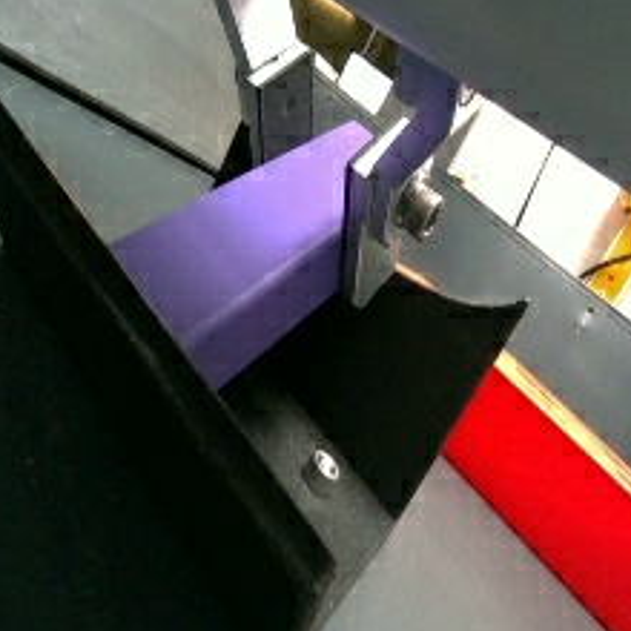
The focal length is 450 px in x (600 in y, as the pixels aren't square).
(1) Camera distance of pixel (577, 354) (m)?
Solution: ~0.510 metres
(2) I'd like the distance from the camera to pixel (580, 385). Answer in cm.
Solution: ~50.3 centimetres
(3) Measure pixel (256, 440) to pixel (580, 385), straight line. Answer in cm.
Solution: ~48.8 centimetres
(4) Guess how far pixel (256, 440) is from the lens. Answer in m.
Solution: ~0.129 metres
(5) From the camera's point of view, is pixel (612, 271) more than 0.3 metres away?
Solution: Yes
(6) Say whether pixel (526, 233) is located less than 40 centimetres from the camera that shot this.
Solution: No
